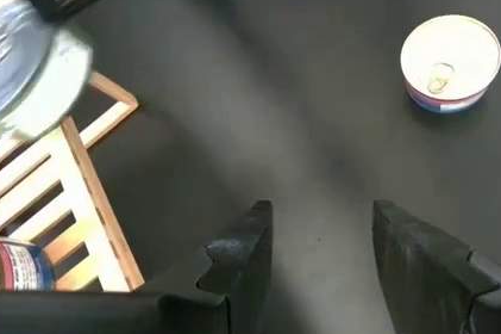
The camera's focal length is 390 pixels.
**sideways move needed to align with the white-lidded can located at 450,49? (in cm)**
right by 13.3 cm

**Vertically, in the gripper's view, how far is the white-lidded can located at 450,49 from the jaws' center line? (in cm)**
up by 2.0 cm

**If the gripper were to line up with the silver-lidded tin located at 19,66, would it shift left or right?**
left

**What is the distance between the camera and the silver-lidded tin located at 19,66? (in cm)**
21.6 cm

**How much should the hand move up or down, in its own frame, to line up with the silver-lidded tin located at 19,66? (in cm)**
up by 2.5 cm

